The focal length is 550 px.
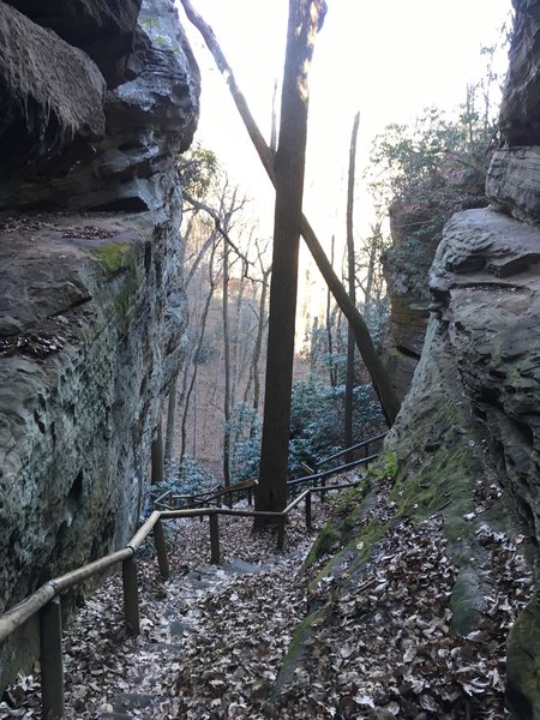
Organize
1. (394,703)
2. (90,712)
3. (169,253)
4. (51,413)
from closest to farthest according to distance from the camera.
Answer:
(394,703)
(90,712)
(51,413)
(169,253)

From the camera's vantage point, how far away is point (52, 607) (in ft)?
11.3

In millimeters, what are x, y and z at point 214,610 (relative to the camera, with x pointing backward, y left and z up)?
(-6457, 652, -2922)

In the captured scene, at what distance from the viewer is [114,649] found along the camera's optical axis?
5.03m

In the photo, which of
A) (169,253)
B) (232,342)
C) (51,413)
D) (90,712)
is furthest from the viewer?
(232,342)

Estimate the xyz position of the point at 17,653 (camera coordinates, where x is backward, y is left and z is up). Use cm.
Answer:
(-413, 189, -219)

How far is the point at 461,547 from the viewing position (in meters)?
4.35

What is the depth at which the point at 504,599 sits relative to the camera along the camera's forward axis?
353 cm

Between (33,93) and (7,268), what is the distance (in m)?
1.80

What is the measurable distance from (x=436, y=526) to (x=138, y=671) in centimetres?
292

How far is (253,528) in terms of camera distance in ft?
34.3

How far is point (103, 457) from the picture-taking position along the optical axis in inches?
270

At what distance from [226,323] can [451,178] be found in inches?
549

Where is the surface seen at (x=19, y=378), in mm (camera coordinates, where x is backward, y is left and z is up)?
(-4477, 2025, -151)

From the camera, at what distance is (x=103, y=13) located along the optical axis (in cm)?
662

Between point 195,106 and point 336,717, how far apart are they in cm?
1166

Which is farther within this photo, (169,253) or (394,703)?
(169,253)

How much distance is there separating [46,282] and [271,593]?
14.3 feet

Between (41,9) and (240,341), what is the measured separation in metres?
41.0

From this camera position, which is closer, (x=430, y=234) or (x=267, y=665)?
(x=267, y=665)

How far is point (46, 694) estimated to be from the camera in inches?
137

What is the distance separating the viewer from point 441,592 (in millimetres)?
3961

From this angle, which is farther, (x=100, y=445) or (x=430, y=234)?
(x=430, y=234)
